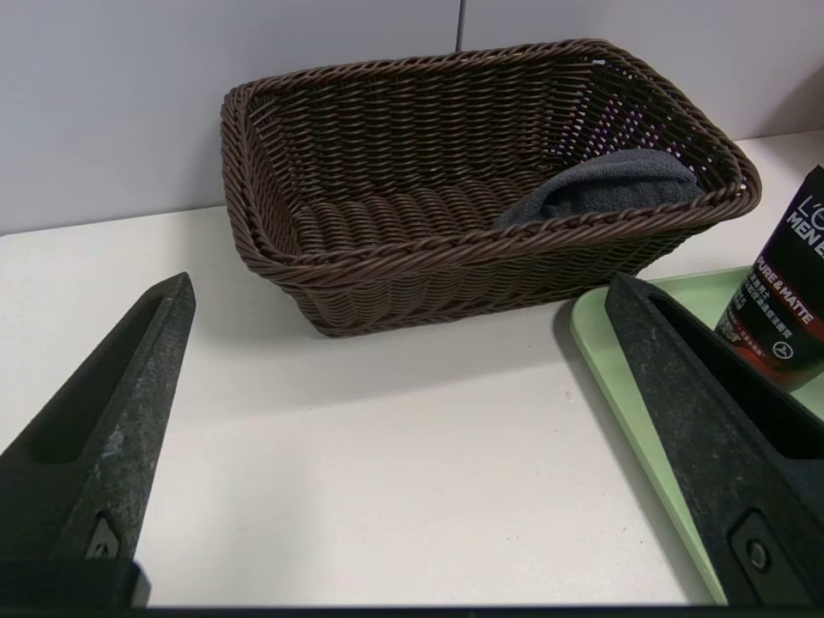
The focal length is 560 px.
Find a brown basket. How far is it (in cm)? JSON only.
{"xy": [387, 151], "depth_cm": 43.1}
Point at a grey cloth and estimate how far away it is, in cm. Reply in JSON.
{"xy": [632, 178], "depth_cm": 32.2}
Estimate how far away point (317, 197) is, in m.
0.446
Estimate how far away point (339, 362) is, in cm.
35.5
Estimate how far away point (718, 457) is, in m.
0.082
